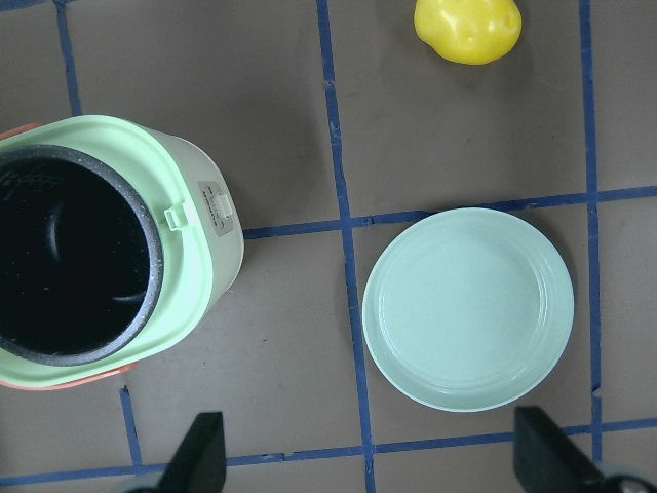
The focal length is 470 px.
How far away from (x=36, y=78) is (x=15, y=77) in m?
0.020

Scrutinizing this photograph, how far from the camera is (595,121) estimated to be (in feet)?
1.471

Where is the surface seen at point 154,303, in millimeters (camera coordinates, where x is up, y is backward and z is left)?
(-38, -302, 115)

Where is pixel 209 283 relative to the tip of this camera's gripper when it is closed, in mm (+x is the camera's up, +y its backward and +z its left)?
(33, -156, 94)

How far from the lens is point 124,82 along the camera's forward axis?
45.2 cm

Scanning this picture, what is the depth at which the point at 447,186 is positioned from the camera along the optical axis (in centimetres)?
46.1

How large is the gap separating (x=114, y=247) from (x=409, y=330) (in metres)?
0.288

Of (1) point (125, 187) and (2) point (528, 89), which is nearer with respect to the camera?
(1) point (125, 187)

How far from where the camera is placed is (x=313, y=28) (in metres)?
0.441

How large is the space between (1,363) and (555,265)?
0.466m

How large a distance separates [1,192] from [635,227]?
54.2cm

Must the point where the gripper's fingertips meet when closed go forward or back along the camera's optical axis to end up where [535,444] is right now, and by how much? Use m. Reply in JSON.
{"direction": "back", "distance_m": 0.027}

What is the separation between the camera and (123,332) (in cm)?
30.4

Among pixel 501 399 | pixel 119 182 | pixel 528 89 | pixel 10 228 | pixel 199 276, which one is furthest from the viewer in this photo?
pixel 501 399

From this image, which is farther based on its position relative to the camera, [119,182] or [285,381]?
[285,381]

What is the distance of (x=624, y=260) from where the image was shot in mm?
467

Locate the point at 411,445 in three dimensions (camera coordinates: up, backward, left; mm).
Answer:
(-213, -501, -81)

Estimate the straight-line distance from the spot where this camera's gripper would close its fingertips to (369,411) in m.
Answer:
0.357

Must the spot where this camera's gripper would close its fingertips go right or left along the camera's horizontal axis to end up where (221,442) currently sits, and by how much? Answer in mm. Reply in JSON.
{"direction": "left", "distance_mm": 45}

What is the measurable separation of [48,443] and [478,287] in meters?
0.484

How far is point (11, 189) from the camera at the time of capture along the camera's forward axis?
1.094 feet

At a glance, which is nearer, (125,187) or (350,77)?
(125,187)

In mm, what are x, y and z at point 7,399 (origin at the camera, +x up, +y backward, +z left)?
(-166, -501, 348)

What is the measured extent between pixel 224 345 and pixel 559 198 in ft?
1.198

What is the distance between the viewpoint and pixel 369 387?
0.493 metres

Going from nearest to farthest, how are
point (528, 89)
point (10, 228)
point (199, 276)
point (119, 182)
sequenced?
point (119, 182) → point (199, 276) → point (10, 228) → point (528, 89)

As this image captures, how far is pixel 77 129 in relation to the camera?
0.995 ft
